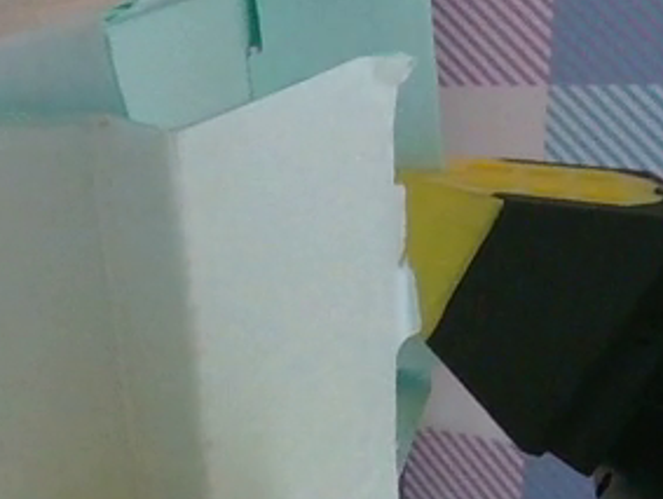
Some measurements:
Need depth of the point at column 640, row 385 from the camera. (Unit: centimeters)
The point at column 640, row 385 sits about 20.3 cm away.
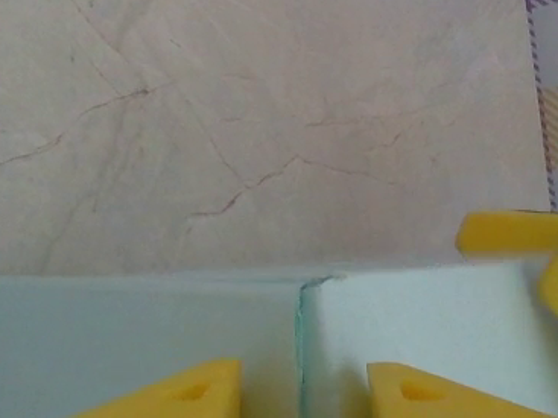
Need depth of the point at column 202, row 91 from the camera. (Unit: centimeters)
The point at column 202, row 91 sits about 21.5 cm away.
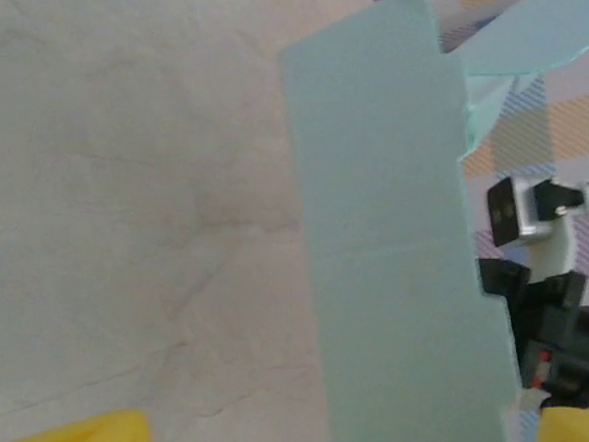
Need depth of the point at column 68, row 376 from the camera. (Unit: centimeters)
The point at column 68, row 376 sits about 26.3 cm away.
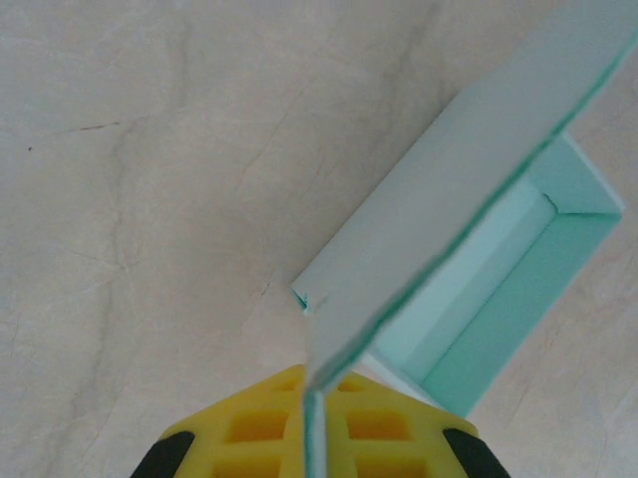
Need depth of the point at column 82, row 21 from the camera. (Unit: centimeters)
The point at column 82, row 21 sits about 18.2 cm away.
